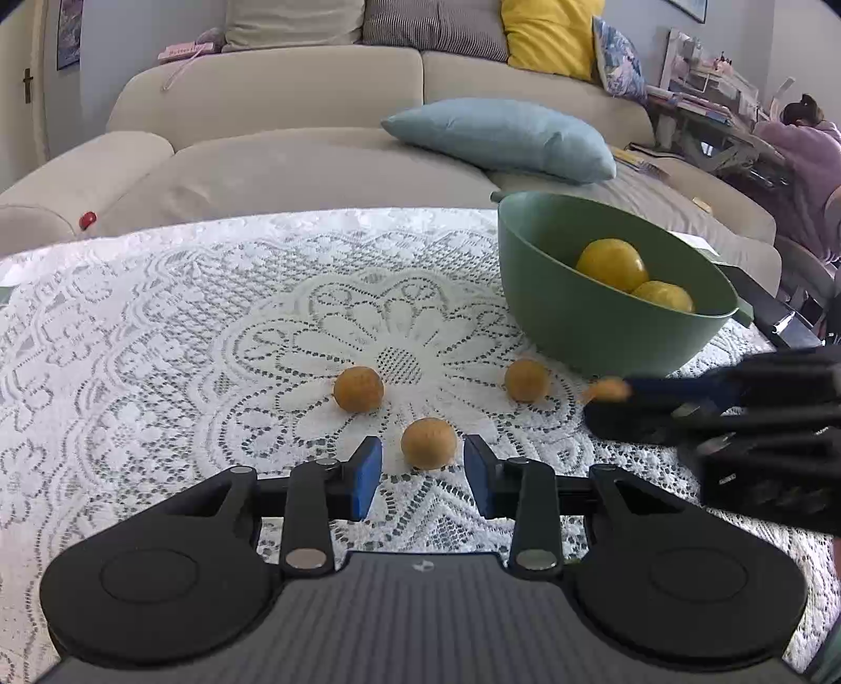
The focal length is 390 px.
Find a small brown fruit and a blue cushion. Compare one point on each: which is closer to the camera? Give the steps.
Small brown fruit: pixel (429, 442), depth ≈ 18.2 cm
Blue cushion: pixel (500, 137), depth ≈ 63.5 cm
Comparison: 18.2 < 63.5
Closer to the camera: small brown fruit
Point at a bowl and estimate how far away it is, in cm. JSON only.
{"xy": [578, 327], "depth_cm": 21.7}
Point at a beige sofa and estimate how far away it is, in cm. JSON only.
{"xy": [316, 158], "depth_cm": 59.9}
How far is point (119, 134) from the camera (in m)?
0.694
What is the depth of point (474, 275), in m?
0.353
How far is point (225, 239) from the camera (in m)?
0.370
